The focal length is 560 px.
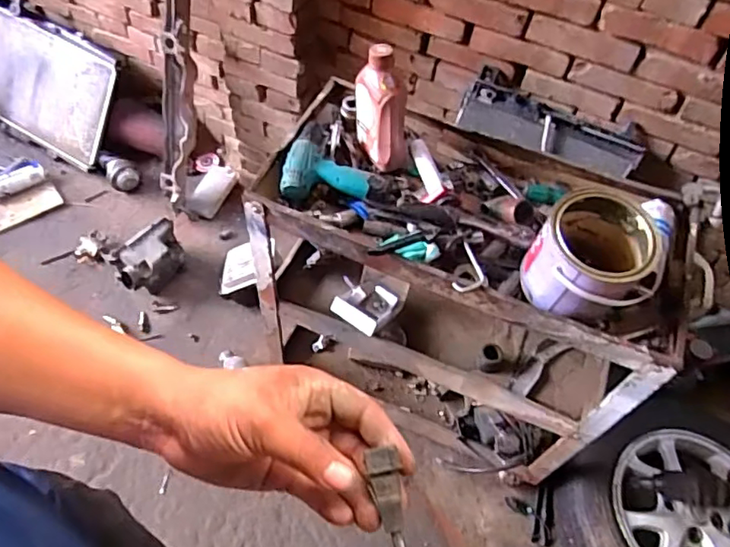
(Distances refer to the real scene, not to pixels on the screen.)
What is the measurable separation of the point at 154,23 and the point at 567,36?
126.1 centimetres

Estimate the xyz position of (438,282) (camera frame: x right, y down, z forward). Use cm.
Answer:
(12.0, 1.4, 91.3)

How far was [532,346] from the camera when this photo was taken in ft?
4.016

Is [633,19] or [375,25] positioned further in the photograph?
[375,25]

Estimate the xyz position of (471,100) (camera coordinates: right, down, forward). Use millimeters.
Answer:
(266, -430, 1390)

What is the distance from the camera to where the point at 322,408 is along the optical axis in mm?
376

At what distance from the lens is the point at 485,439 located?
1.378 metres

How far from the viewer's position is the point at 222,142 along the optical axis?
6.758 ft

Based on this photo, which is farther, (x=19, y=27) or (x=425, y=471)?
(x=19, y=27)

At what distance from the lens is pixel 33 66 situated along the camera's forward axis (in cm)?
197.7

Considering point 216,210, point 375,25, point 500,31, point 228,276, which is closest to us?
point 500,31

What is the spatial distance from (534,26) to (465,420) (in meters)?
0.967

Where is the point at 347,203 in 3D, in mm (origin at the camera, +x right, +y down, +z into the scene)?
(-33, -127, 1019)

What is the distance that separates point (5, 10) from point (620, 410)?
2.260m

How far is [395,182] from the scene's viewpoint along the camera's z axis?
1.072 metres

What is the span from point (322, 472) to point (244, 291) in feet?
4.650

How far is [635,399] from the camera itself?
0.921m

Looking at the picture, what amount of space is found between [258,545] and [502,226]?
0.967m

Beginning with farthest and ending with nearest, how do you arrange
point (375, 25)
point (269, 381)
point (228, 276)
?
point (228, 276) → point (375, 25) → point (269, 381)

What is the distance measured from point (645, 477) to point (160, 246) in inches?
55.95

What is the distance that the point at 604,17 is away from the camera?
1157 mm

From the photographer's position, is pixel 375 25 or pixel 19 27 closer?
pixel 375 25

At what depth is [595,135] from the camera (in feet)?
4.367
